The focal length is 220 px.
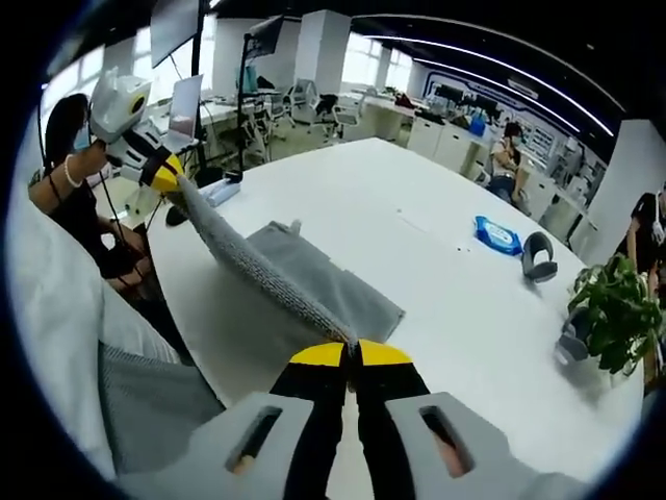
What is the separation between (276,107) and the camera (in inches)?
110.40

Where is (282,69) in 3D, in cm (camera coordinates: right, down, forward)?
(-131.6, -366.3, 343.7)

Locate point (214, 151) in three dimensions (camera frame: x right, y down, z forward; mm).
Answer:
(-1688, -1187, 2321)

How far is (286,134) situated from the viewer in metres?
3.141

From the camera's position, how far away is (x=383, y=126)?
3378 millimetres

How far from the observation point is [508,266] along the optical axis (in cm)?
50.8

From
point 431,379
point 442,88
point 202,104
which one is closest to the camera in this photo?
point 431,379

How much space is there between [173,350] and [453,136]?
116.29 inches

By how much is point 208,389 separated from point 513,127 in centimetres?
266.3

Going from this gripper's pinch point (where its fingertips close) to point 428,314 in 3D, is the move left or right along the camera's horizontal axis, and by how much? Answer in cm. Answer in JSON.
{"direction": "right", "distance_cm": 14.3}

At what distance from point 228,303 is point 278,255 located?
0.142 meters

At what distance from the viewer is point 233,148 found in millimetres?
2316

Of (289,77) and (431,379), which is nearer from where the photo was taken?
(431,379)

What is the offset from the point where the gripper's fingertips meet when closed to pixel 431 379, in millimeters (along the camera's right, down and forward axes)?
(125, 161, 153)

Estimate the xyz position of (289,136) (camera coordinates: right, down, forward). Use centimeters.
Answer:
(-85.9, -165.2, 308.1)

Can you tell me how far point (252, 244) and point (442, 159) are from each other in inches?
105.42

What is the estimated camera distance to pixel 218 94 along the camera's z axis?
296.6cm

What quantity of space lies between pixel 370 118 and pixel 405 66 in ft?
13.028

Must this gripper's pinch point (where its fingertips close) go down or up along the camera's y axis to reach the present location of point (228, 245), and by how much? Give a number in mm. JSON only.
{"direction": "up", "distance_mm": 54}

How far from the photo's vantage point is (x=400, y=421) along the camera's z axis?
0.149 feet

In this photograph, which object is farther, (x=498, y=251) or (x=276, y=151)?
(x=276, y=151)

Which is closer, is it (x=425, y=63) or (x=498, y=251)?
(x=498, y=251)

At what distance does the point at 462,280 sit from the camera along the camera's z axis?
445mm

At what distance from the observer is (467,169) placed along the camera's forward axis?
8.399 feet

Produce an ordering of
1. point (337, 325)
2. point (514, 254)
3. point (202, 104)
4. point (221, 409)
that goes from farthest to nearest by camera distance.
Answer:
point (202, 104) → point (514, 254) → point (221, 409) → point (337, 325)

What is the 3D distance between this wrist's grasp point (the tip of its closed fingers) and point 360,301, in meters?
0.257

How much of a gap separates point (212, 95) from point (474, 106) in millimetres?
6050
